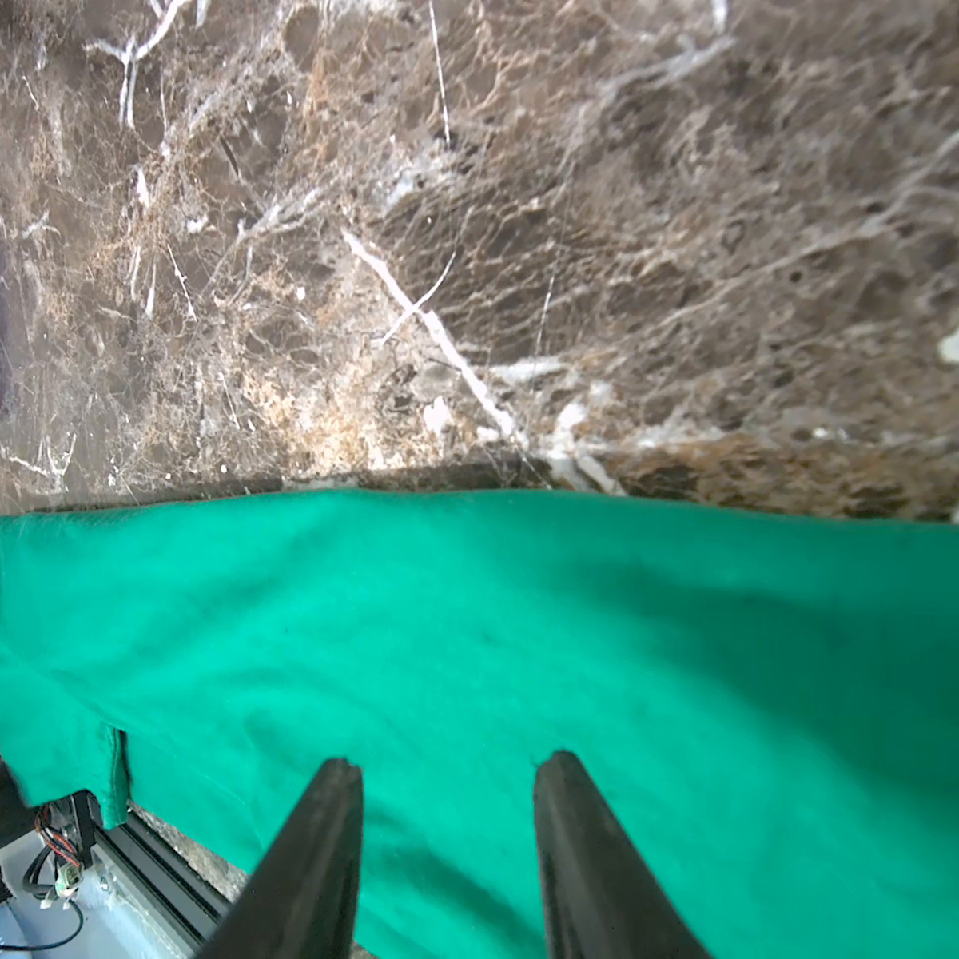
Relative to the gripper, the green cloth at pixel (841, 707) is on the right.
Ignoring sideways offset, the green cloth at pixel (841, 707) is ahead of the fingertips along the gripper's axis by 0.01 m.
